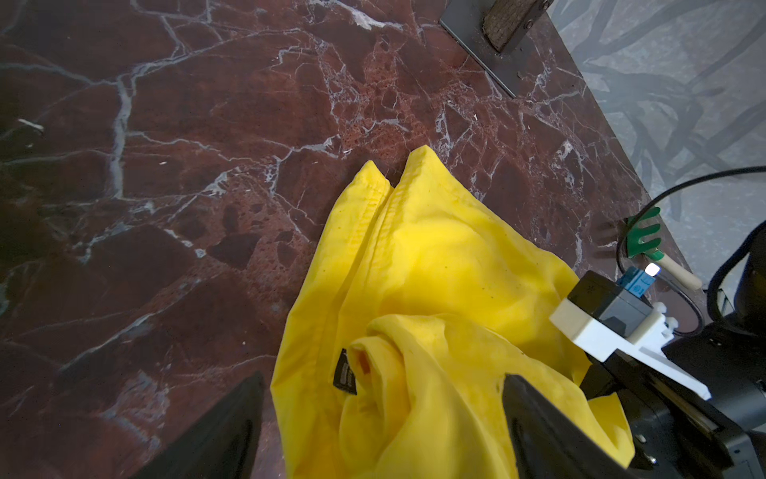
Q: Is the gripper located left or right of the small dark label near 344,381 in the camera view?
a) right b) left
A: a
Q: Horizontally in the image, which side of the gripper is the fabric near 429,291 on?
a) left b) right
A: b
Q: Is a 80 millimetres forward movement of the gripper going to undershoot the fabric near 429,291 with the fingertips?
a) No b) Yes
A: b
